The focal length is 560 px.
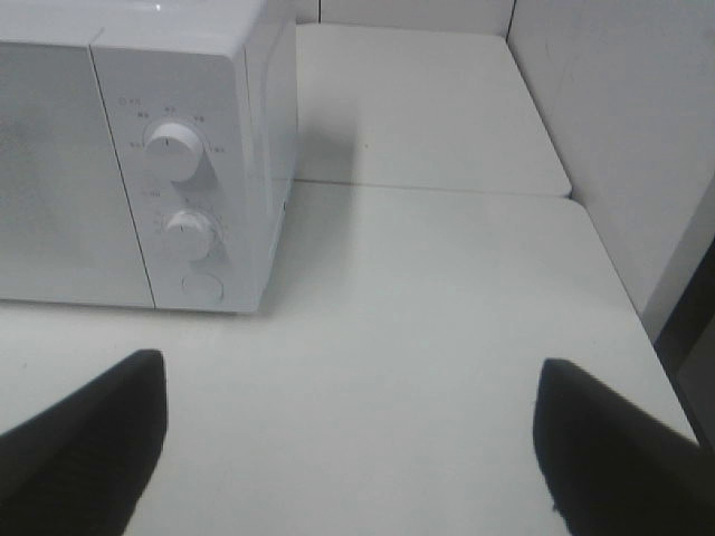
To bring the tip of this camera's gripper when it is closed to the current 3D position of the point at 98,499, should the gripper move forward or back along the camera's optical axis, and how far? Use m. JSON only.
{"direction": "back", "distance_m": 0.035}

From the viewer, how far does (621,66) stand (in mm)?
567

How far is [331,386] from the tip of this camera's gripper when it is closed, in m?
0.336

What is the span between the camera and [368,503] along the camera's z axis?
37.7cm

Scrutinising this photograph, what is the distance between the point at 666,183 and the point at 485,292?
0.588ft

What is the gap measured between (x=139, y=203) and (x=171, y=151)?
0.064m

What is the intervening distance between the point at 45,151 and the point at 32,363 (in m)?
0.182

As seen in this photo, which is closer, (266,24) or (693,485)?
(693,485)

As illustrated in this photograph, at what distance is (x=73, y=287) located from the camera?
0.465m

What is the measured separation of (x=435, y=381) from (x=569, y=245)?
239 millimetres

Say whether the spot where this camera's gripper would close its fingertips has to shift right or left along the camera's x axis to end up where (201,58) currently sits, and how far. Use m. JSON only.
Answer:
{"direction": "left", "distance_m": 0.097}

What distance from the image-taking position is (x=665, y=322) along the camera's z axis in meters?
0.512

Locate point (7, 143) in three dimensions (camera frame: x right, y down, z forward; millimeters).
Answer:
(-236, -71, 380)

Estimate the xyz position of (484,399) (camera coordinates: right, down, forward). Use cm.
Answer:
(9.9, 11.9, 44.1)

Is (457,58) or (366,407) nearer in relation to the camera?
(366,407)

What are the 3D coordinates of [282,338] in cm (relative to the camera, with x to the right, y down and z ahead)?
(-6.5, 7.9, 48.3)

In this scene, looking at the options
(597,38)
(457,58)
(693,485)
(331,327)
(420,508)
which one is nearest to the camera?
(693,485)

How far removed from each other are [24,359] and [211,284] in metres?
0.162

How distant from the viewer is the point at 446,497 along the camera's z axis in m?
0.380

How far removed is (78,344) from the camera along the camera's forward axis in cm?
47.2

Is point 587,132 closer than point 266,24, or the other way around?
point 266,24

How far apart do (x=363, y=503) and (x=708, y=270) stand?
1.120ft

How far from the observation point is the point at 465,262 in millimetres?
564

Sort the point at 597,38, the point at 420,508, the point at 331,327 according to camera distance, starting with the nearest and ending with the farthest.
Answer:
the point at 420,508 < the point at 331,327 < the point at 597,38

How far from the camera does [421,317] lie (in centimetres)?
50.5

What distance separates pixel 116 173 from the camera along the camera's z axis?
1.302 ft

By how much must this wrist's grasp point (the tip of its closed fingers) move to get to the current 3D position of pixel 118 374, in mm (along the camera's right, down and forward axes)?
(-41, -10, -24)
